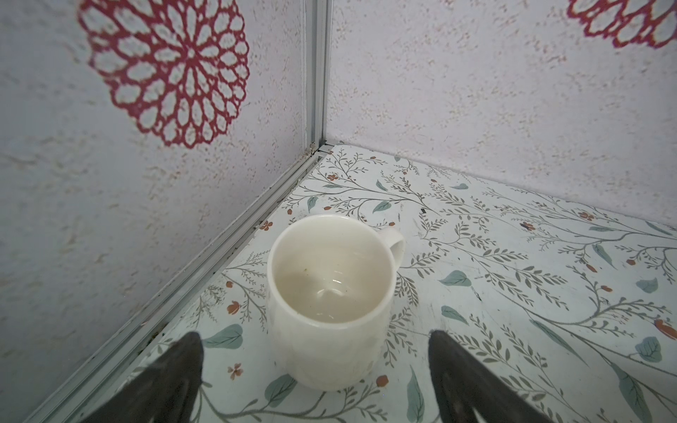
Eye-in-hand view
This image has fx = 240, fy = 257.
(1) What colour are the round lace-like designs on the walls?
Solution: The round lace-like designs are red.
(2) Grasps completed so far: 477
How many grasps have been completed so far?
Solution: 477 grasps
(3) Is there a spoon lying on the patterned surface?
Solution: No, there is no spoon on the patterned surface.
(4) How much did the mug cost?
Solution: I can't tell what the mug cost from a photo.
(5) Check which of point 369,172 and the white mug at 330,293 is farther from the camera.
Solution: Point 369,172
(6) What's the camera depth reading for point 245,16, in centimetres? A rough figure will do.
Solution: 27 cm
